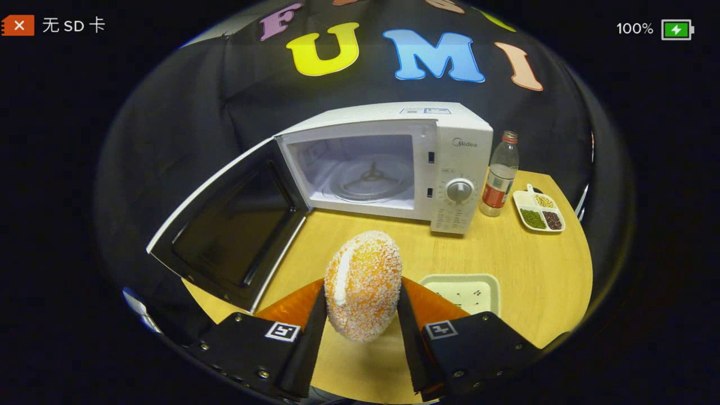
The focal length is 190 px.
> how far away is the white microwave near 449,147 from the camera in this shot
20.7 centimeters
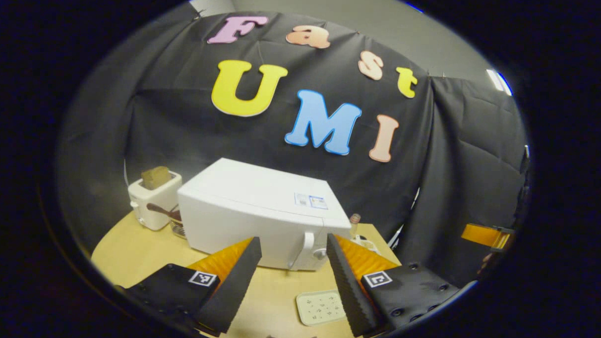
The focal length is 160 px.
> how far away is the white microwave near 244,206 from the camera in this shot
32.2 centimeters
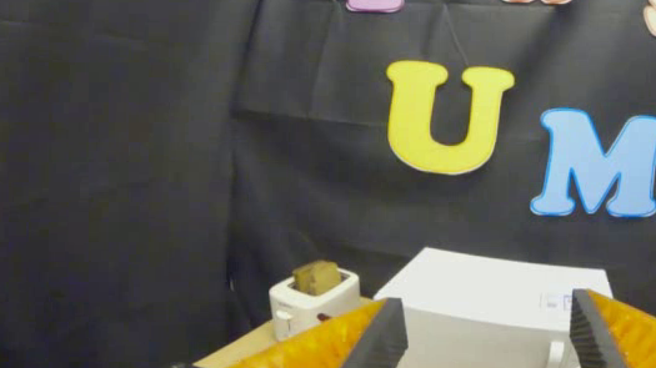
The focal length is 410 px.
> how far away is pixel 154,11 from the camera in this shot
98.1 centimeters
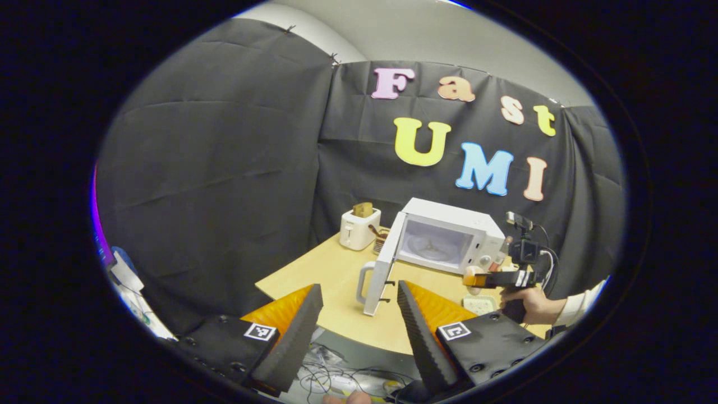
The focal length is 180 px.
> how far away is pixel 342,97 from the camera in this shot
114.1 centimeters
